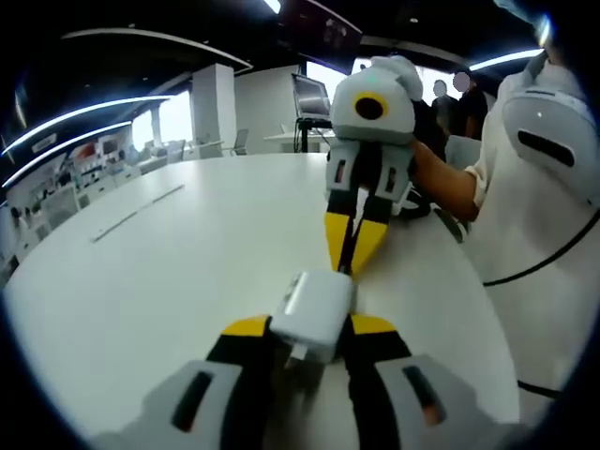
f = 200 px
Ranking the white desk at column 142, row 273 and the white adapter at column 315, row 313 by depth, the farther comes out as the white desk.
In camera coordinates, the spot at pixel column 295, row 79 has a depth of 73 centimeters.
Along the camera's viewing axis, the spot at pixel column 263, row 159 is 70 centimeters out.
Of the spot at pixel column 245, row 190 and the spot at pixel column 212, row 259, the one nearer the lens is the spot at pixel column 212, row 259.
As for the spot at pixel column 301, row 375 and the spot at pixel column 362, row 232, the farther away is the spot at pixel column 362, row 232.
distance from the spot at pixel column 382, row 257 to the white desk at column 142, row 273 is roughly 26 centimeters
The spot at pixel column 382, row 257 appears at a camera distance of 18 centimeters.
